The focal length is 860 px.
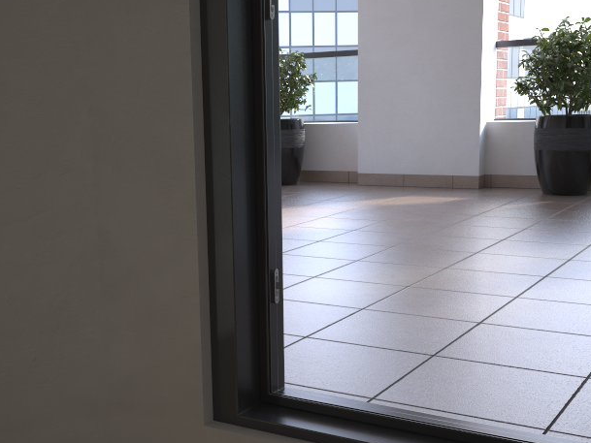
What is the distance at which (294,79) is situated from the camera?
7.11 metres

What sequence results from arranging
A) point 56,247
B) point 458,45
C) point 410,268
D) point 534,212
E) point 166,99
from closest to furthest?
point 166,99 → point 56,247 → point 410,268 → point 534,212 → point 458,45

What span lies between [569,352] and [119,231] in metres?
1.37

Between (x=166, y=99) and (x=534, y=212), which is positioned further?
(x=534, y=212)

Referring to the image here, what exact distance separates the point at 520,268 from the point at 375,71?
3636mm

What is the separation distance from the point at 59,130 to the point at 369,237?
2964mm

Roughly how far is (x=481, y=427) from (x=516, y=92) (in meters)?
5.04

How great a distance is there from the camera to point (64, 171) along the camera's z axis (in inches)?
64.5

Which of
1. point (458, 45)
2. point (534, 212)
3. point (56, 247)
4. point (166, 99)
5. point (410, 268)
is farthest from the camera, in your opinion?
point (458, 45)

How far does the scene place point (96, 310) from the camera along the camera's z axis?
66.5 inches

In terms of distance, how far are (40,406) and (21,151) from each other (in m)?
0.51

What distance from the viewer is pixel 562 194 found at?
612 cm

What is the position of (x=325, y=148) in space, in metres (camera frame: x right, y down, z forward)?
(0.25, -0.62, 7.42)

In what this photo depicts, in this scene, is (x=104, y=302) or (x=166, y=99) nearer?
(x=166, y=99)

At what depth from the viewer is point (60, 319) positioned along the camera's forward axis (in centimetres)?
167

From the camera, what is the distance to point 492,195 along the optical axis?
6.24m

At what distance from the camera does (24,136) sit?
1.61 meters

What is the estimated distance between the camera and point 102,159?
164 cm

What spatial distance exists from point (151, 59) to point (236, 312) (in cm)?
48

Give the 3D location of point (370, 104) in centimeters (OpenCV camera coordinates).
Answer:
(59, -93, 700)

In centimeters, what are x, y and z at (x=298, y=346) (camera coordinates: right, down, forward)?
(1, 36, 248)

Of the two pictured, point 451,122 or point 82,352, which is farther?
point 451,122

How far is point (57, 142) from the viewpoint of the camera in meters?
1.63
